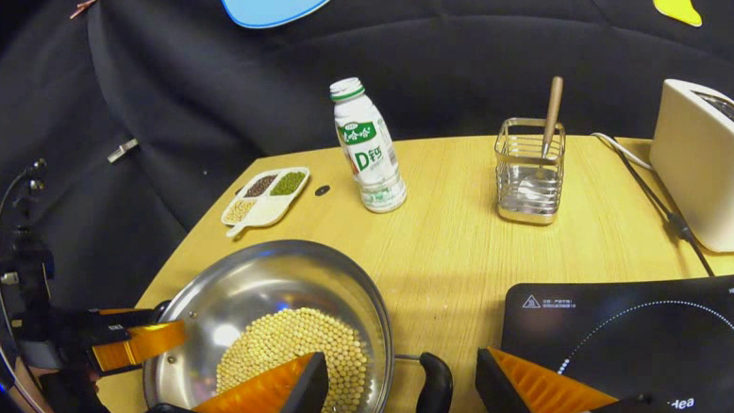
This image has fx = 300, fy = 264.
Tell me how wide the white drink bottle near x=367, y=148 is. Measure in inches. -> roughly 2.4 in
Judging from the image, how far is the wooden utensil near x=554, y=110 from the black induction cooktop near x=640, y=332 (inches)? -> roughly 11.7 in
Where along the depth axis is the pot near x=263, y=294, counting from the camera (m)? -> roughly 0.311 m
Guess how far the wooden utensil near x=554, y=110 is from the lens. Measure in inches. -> roughly 12.5 in
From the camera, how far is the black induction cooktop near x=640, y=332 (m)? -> roughly 0.163 m
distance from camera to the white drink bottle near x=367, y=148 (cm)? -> roughly 35.9 cm
